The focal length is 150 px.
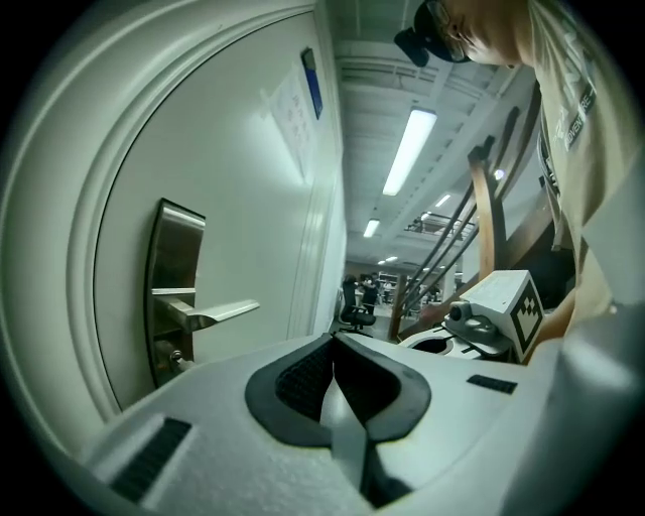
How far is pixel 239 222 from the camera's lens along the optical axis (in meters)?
0.259

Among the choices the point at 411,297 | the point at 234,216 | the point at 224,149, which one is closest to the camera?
the point at 224,149

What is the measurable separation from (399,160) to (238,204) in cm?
160.5

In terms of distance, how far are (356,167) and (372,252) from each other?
6.709ft

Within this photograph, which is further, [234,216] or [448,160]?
[448,160]

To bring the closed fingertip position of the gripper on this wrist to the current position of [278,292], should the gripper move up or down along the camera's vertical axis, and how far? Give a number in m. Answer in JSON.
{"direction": "down", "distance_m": 0.054}

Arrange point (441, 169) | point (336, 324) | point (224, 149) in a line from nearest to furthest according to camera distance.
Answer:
point (224, 149) < point (441, 169) < point (336, 324)

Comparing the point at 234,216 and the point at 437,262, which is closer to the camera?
the point at 234,216

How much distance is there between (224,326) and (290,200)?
0.390 metres

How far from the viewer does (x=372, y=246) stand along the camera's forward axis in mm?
3492

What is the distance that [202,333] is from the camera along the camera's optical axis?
189mm

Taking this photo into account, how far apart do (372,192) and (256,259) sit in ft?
8.661

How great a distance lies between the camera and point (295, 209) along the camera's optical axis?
1.670ft

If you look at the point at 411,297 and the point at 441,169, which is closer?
the point at 441,169

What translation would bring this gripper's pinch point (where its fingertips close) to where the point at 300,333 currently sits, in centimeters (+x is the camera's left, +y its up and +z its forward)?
(14.7, -35.1, 66.8)

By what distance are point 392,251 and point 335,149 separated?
9.367 feet

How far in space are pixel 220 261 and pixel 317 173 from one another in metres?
0.635

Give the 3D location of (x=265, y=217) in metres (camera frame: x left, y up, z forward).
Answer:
(0.144, 0.100, 0.341)

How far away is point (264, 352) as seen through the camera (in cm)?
7.8

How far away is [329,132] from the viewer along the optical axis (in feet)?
2.404

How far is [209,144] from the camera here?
0.505 ft

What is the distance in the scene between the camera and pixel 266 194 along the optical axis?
32.6 cm

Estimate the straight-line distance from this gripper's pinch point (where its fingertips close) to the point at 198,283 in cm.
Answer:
21.1

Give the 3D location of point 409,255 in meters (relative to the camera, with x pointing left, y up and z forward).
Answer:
(-1.871, 0.084, 3.165)

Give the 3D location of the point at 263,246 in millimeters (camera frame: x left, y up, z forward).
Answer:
(152, 31, 353)

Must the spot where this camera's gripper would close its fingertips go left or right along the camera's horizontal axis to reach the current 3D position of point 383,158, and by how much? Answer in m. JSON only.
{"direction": "right", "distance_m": 0.715}

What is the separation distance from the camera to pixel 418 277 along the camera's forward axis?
2175mm
